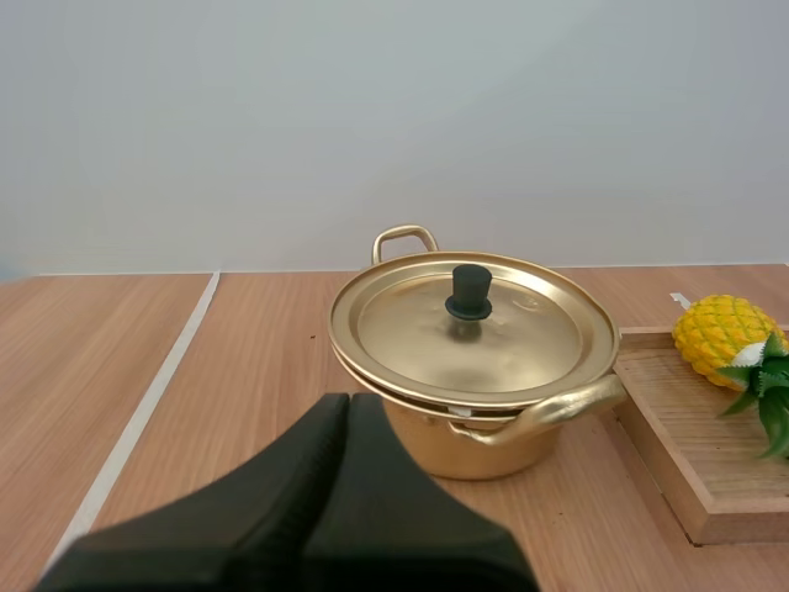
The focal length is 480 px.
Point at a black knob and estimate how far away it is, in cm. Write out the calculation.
Position in the image: (470, 305)
Edge pixels: (468, 264), (468, 320)
Apparent size = 320 - 264 = 56 px
Physical size ≈ 3.3 cm
Depth = focal length * physical size / apparent size = 480 * 3.3 / 56 = 28.3 cm
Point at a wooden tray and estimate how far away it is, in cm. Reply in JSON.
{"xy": [727, 496], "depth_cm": 25.6}
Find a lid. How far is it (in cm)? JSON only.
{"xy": [417, 327], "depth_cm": 27.8}
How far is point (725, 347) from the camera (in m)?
0.303
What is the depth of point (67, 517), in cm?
25.0
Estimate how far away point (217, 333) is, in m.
0.399
